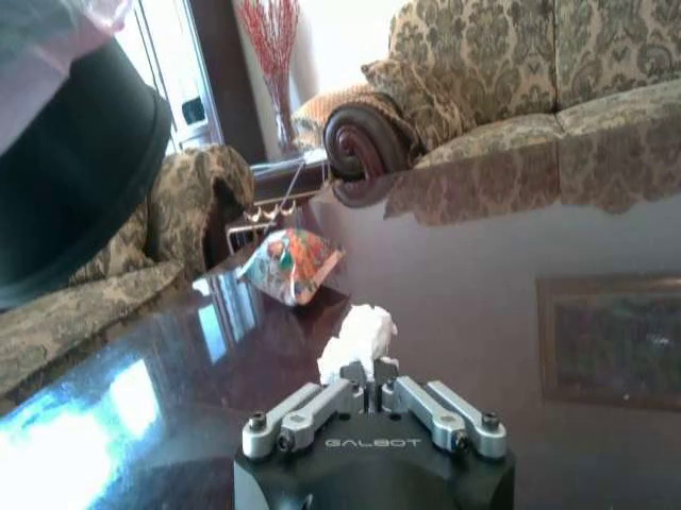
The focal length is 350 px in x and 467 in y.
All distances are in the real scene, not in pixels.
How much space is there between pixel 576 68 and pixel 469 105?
425mm

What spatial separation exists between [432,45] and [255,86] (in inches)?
55.61

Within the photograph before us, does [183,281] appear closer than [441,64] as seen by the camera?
Yes

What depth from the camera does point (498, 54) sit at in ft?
5.08

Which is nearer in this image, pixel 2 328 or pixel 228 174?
pixel 2 328

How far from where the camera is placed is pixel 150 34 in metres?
2.30

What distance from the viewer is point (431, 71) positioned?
1690mm

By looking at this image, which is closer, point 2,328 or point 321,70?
point 2,328

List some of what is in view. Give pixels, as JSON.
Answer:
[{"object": "paper", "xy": [358, 338]}, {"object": "tabletop", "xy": [479, 265]}]

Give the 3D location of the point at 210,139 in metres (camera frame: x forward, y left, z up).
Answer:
(2.353, 0.913, 0.618)

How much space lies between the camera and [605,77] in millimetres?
1379

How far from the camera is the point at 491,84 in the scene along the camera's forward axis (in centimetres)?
157.3

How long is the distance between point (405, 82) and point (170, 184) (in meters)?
0.92

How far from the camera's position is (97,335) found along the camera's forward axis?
28.56 inches

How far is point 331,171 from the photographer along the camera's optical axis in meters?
1.49

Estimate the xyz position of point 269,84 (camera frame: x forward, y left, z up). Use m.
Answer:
(2.258, 0.486, 0.864)

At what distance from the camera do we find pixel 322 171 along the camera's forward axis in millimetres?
1555

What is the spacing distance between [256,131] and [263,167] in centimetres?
77.4
